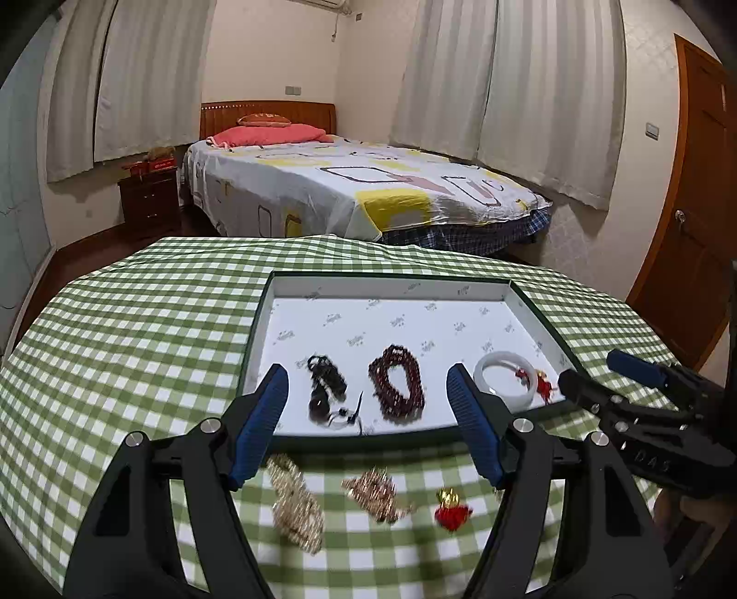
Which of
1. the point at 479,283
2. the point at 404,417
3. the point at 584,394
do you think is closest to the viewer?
the point at 584,394

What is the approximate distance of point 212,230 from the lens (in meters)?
1.710

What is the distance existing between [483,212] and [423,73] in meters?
1.528

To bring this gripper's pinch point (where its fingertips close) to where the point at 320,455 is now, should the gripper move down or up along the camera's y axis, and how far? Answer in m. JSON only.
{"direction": "down", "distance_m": 0.081}

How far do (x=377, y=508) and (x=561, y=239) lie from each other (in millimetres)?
1799

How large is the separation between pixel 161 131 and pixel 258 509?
8.008 ft

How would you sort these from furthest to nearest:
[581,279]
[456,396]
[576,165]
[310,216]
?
[581,279] → [576,165] → [310,216] → [456,396]

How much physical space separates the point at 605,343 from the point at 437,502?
0.377 metres

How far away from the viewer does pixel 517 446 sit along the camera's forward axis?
2.63 inches

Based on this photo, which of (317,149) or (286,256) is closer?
(286,256)

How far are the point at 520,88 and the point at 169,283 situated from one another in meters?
1.904

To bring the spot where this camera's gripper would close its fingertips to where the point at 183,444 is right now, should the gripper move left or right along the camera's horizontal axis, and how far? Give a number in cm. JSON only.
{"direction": "left", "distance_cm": 5.2}

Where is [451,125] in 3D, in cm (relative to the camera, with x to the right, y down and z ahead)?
(55.8, -116.2, 160.6)

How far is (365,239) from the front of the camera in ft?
1.866

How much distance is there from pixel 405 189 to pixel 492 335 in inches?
17.45

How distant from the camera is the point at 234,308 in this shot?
31.3 centimetres

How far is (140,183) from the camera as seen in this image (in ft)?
4.382

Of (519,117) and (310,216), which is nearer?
(310,216)

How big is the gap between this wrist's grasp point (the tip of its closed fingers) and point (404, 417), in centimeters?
11.4

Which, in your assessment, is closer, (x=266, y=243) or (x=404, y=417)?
(x=404, y=417)

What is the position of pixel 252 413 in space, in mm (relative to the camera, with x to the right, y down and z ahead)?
(-38, 37, 81)

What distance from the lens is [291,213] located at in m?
0.693

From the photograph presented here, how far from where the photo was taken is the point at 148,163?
136.9 cm

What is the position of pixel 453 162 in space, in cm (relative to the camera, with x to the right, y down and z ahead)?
(57.6, -92.2, 172.1)

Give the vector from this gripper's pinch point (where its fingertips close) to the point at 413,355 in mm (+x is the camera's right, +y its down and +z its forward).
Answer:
(46, 24, 152)

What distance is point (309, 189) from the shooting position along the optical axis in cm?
62.3

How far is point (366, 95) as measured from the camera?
84.24 inches
